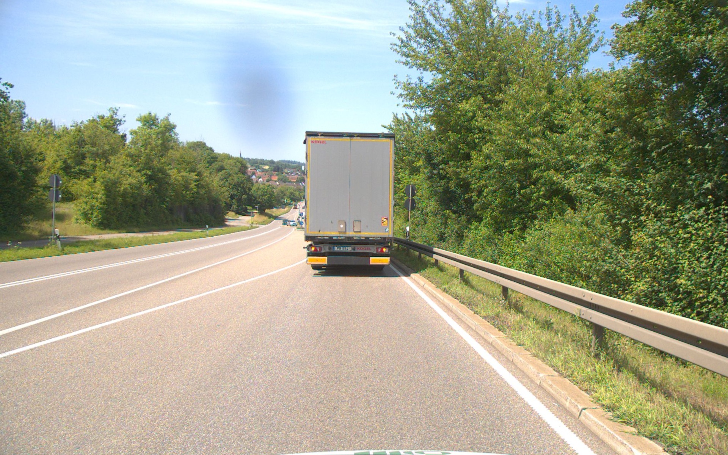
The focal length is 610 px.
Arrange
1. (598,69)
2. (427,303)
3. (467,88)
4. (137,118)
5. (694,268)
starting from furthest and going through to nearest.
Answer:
(137,118) > (467,88) > (427,303) > (598,69) > (694,268)

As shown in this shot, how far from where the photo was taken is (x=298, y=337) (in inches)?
325

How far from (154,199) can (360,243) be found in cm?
5359

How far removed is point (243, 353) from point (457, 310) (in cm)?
459

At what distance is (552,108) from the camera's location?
18917 mm

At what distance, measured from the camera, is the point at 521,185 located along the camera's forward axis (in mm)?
20378

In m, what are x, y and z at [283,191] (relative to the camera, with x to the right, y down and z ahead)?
(-2.44, -0.87, 17.18)

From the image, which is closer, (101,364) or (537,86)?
(101,364)

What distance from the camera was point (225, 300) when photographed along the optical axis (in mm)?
11969

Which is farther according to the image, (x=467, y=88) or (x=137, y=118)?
(x=137, y=118)

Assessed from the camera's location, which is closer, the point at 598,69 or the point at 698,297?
the point at 698,297

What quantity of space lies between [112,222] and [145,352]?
53707 mm

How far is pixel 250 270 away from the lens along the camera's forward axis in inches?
755

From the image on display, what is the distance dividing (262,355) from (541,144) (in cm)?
1142

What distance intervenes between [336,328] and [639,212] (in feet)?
19.3

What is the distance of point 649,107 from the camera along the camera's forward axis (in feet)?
35.3

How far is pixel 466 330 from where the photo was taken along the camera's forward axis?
8.81 metres

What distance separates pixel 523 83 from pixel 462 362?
1343 cm

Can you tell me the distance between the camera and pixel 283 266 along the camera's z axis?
2111cm

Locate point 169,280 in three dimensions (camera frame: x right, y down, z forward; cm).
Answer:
(-512, 138, 1565)

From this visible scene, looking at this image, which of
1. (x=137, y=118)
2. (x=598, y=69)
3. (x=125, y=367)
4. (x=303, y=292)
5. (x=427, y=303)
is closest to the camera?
(x=125, y=367)

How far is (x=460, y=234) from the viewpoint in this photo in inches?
1145

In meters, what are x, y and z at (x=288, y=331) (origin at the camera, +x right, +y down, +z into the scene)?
(-1.15, 1.44, 8.61)
